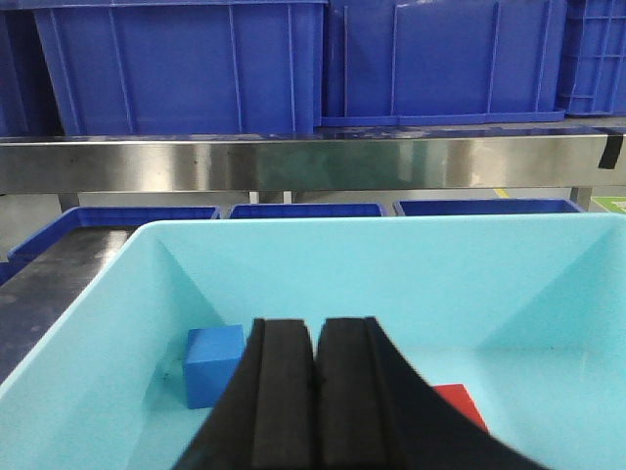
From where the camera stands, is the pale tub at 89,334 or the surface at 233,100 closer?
pale tub at 89,334
